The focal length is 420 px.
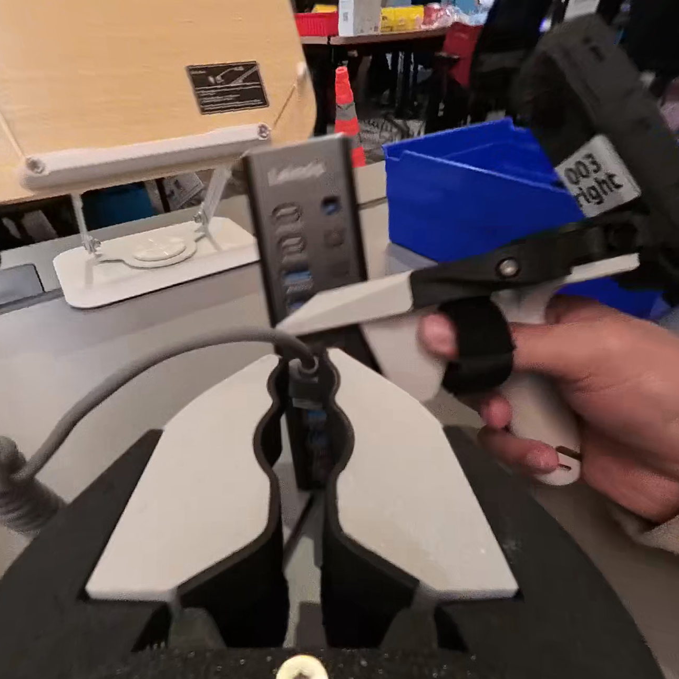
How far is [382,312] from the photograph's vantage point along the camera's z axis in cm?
18.2

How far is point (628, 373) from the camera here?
6.43 inches

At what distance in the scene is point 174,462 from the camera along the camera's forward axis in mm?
81

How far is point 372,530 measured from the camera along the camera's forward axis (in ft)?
0.225

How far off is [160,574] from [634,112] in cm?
23.3

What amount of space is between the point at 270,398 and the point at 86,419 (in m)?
0.249

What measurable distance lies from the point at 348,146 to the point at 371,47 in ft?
10.092

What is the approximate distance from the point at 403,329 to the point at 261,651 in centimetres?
15.3

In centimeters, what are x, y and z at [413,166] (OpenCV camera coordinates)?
(6.9, -16.4, 44.6)

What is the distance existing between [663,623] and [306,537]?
0.165 metres

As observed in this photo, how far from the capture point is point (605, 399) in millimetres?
170

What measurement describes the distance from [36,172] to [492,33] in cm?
293.4

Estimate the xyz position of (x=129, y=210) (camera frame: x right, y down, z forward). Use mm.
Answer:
(-1054, -621, 2120)

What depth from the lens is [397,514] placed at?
0.072m

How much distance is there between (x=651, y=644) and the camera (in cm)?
17.7

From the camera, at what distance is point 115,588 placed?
0.184ft

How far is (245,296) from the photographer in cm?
42.9

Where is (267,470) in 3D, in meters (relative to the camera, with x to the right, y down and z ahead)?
(-0.015, 0.027, 0.080)
